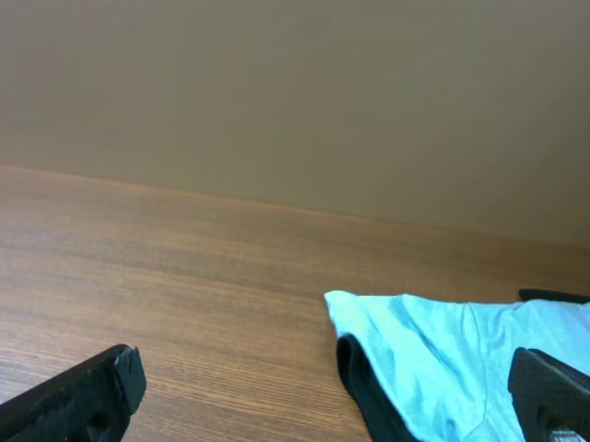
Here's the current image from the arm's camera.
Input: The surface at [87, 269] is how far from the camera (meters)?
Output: 0.458 meters
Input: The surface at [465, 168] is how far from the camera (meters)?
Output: 0.564 meters
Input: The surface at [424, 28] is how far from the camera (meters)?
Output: 0.498 meters
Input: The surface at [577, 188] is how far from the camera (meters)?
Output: 0.541 meters
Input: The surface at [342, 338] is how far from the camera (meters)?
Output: 0.343 meters
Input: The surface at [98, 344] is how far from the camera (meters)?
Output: 0.357 meters
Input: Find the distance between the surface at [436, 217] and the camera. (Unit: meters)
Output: 0.605 meters
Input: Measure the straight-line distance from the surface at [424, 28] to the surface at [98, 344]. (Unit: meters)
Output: 0.507 meters
